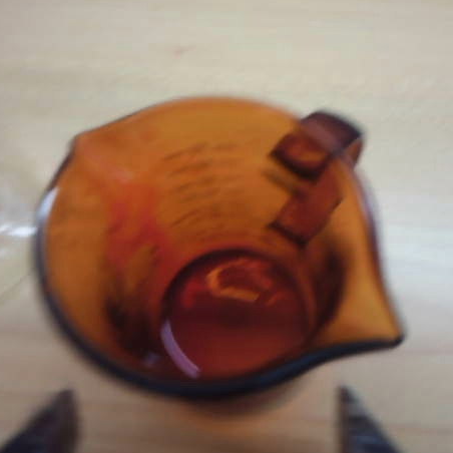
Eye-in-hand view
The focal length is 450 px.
Edge to edge, the amber measuring cup spans 0.057 m.
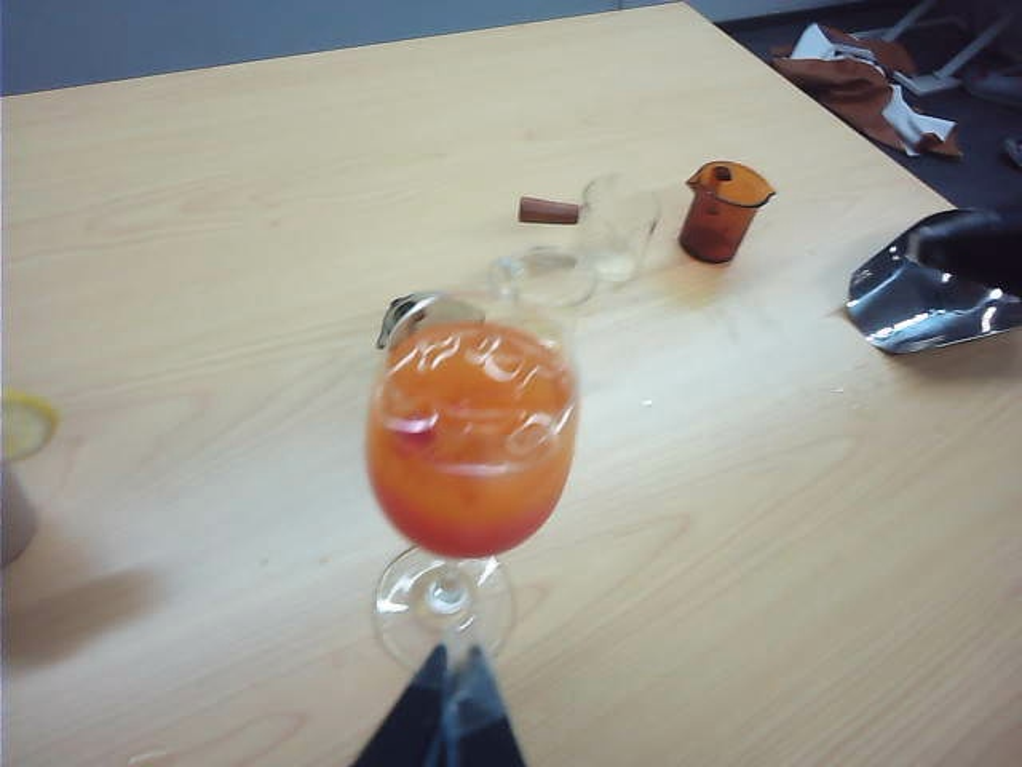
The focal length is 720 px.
Edge to edge, the cup at (728, 190) spans 0.049 m.
